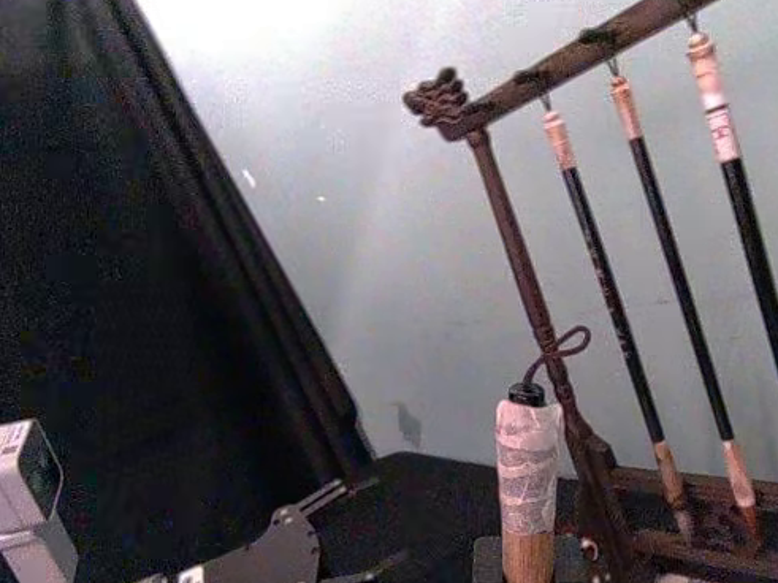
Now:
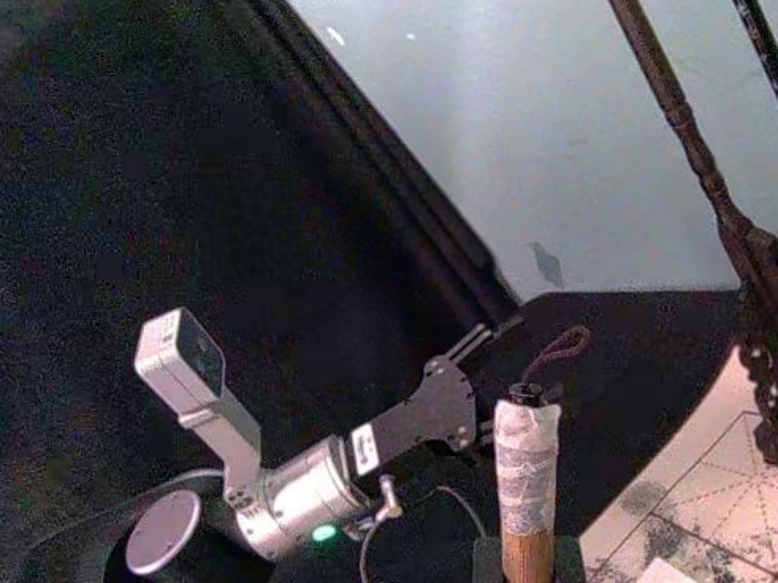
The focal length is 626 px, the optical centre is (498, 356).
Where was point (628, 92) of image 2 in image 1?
[505, 296]
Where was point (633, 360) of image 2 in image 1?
[475, 534]
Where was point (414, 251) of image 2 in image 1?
[278, 390]
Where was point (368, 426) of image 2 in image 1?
[199, 570]
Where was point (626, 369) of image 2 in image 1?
[468, 542]
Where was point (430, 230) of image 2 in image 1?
[299, 373]
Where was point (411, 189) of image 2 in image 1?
[289, 331]
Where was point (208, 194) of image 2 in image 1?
[72, 294]
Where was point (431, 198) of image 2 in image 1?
[307, 344]
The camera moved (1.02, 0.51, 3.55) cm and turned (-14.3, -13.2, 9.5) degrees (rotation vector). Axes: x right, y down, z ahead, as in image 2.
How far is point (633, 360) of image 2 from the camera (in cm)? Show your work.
In image 1: (475, 534)
Lens distortion: small
Without the rotation = (475, 534) rotated by (14.3, 13.2, -9.5) degrees = (636, 365)
Parallax in y = 365 - 360 = 5 px, too small to triangulate
Estimated depth ≈ 59.8 cm
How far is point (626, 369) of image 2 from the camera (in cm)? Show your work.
In image 1: (468, 542)
Lens distortion: small
Without the rotation = (468, 542) rotated by (14.3, 13.2, -9.5) degrees = (630, 373)
Parallax in x = 630 - 626 = 4 px, too small to triangulate
Estimated depth ≈ 58.9 cm
